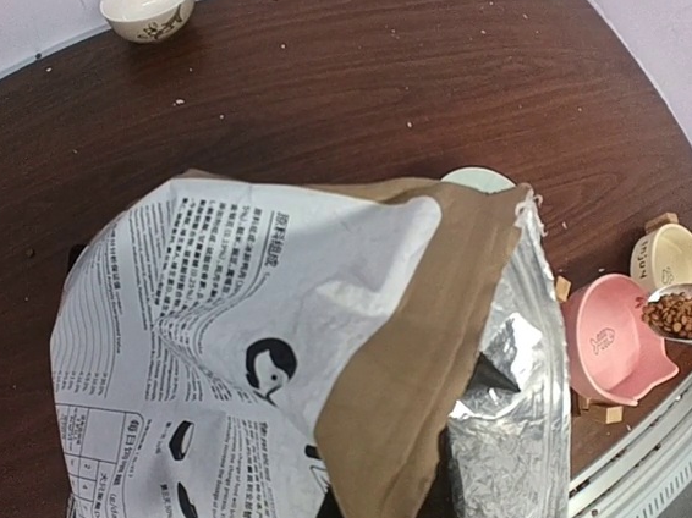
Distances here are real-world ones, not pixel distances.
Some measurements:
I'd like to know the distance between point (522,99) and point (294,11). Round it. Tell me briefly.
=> Estimated: 31 centimeters.
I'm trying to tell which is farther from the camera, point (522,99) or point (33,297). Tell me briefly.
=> Point (522,99) is the more distant one.
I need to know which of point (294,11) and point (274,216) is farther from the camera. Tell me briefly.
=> That's point (294,11).
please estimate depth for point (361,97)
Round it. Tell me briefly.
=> 43 centimeters or so.
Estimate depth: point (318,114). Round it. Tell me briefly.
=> Maybe 42 centimeters.
